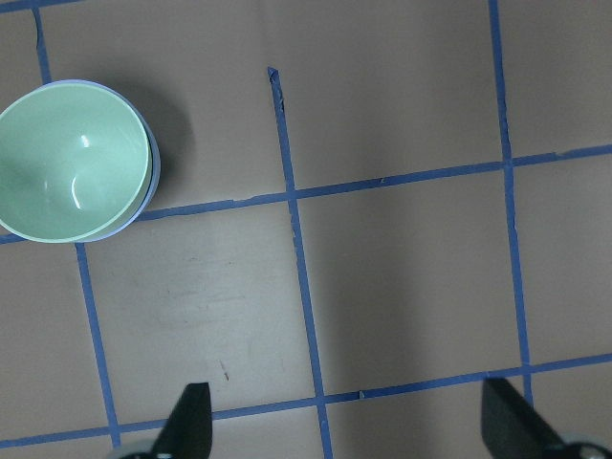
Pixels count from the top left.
Tell me the distance from the camera to the point at [11, 392]. Use m. Use a full sentence.
The range from the camera to the point at [11, 392] is 0.504 meters.
What distance separates the point at [237, 273] from the camera in m? Use a full sentence.
The camera is separated from the point at [237, 273] by 0.496 meters.
Depth estimate for the point at [311, 188], please. Use m. Use a full sentence.
The camera is separated from the point at [311, 188] by 0.487 meters.
